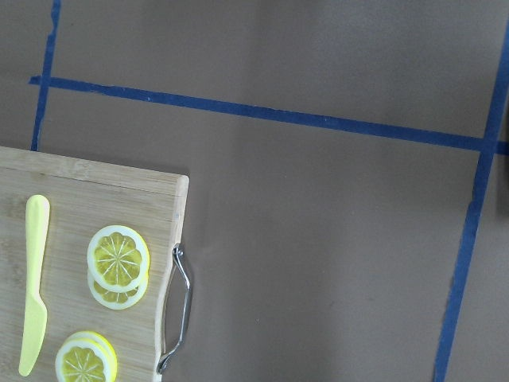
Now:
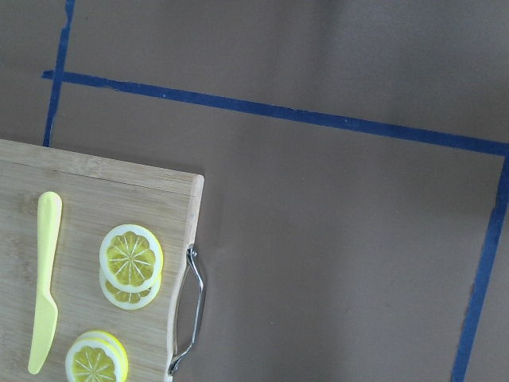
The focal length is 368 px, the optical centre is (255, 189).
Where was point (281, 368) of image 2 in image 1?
[267, 365]
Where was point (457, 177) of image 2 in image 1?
[434, 172]
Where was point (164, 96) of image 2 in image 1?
[149, 99]
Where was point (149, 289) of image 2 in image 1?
[136, 288]
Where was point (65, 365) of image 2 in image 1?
[55, 366]
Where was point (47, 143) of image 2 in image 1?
[35, 147]
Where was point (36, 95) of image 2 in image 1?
[23, 101]
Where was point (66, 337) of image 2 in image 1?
[56, 338]
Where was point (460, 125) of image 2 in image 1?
[435, 121]
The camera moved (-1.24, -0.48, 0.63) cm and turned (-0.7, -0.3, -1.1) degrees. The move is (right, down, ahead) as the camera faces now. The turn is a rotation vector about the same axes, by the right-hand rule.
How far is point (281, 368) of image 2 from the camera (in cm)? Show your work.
In image 1: (267, 365)
Lens distortion: small
Without the rotation = (267, 365) rotated by (0.7, 0.3, 1.1) degrees = (266, 360)
Disparity in x = 266 - 281 = -15 px
Pixels from centre = 266 - 255 = 11 px
Depth = (focal length · move right - pixels from centre · move ahead) / disparity = (368 · (-1.24) - 11 · 0.63) / (-15) = (-456.32 - 6.93) / (-15) = -463.25 / (-15) = 30.9 cm
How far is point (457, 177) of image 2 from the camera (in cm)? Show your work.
In image 1: (434, 172)
Lens distortion: small
Without the rotation = (434, 172) rotated by (0.7, 0.3, 1.1) degrees = (437, 171)
Disparity in x = 437 - 457 = -20 px
Pixels from centre = 437 - 255 = 182 px
Depth = (focal length · move right - pixels from centre · move ahead) / disparity = (368 · (-1.24) - 182 · 0.63) / (-20) = (-456.32 - 114.66) / (-20) = -570.98 / (-20) = 28.5 cm
